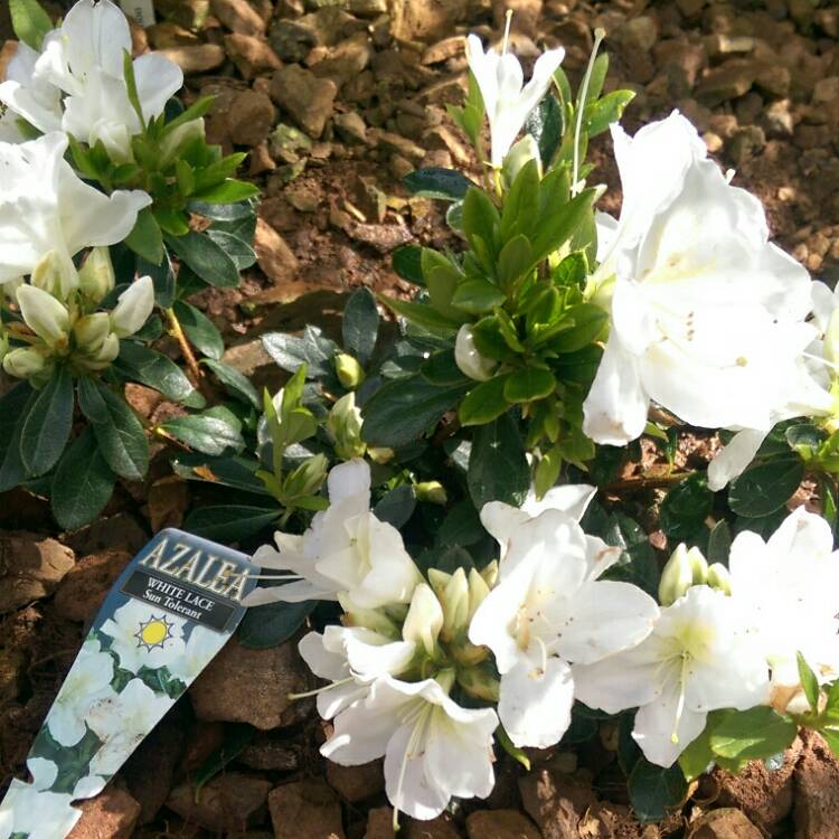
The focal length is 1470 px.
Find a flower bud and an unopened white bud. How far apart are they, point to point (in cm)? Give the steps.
Flower bud: at (423, 619), depth ≈ 40.8 cm
Unopened white bud: at (472, 357), depth ≈ 42.5 cm
Gap in the image plane ≈ 7.5 cm
Depth gap = 42.5 − 40.8 = 1.7 cm
Distance = √(gap in the image plane² + depth gap²) = √(7.5² + 1.7²) = 7.7 cm
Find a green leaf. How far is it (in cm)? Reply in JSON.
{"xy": [48, 424], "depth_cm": 48.0}
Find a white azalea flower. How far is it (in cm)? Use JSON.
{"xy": [554, 624], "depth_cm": 41.0}
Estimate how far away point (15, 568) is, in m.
0.54
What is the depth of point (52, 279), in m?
0.45
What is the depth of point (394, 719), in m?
0.42
